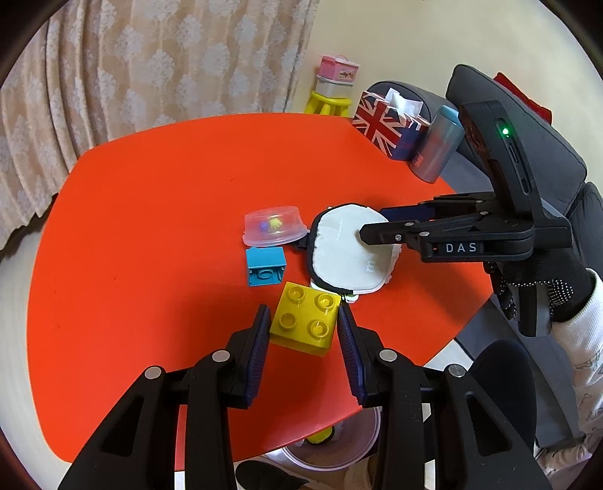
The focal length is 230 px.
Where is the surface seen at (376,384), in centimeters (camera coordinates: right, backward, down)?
(2.5, -6.7, 4.4)

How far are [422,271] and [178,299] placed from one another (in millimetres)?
265

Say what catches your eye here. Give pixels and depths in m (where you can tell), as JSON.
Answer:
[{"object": "grey tumbler", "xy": [435, 149], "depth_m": 0.351}, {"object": "yellow four-stud plastic building block", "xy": [305, 323], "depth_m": 0.113}, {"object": "clear round plastic bowl", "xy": [331, 449]}, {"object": "red tabletop", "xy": [158, 211], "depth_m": 0.228}]

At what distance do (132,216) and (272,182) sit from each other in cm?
18.5

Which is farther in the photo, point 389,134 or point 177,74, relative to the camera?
point 177,74

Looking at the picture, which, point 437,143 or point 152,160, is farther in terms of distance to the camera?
point 437,143

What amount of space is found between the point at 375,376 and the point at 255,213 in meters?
0.168

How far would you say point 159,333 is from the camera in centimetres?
15.6

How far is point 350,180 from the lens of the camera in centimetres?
33.6

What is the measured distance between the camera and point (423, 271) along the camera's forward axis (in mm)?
256

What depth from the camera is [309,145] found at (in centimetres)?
37.9

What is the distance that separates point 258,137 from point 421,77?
1343 millimetres

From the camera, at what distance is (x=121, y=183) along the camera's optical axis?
0.242m

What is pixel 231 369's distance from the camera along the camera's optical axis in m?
0.074

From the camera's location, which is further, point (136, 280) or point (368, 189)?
point (368, 189)

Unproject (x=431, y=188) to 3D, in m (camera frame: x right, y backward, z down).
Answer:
(0.251, -0.395, -0.132)

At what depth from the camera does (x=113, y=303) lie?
15.6 centimetres

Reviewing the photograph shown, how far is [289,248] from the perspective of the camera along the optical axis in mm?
235
